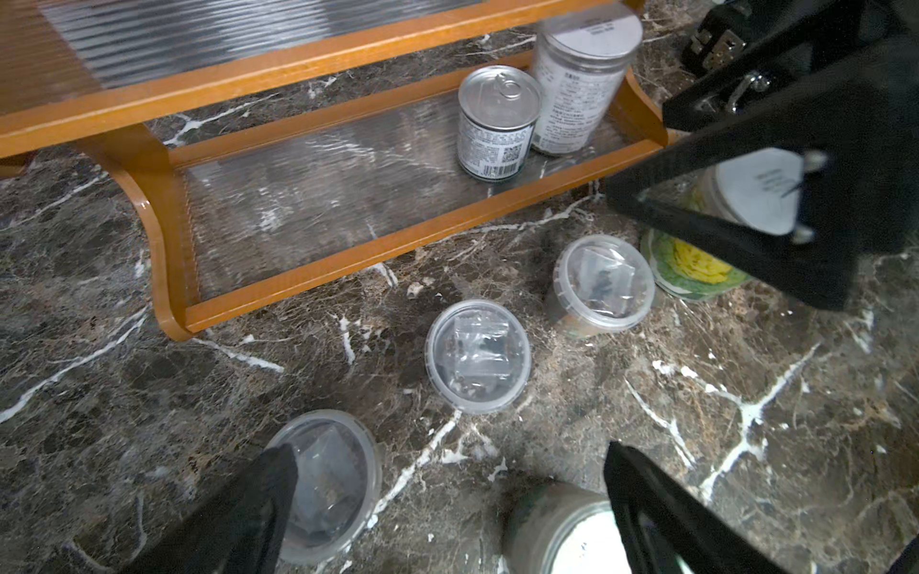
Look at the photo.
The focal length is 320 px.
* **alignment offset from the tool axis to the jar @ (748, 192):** right: 8.0 in; up: 1.5 in
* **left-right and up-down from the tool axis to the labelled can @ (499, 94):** right: 1.7 in; up: 3.8 in
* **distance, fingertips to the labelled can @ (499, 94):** 11.0 in
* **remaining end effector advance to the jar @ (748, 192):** 6.2 in
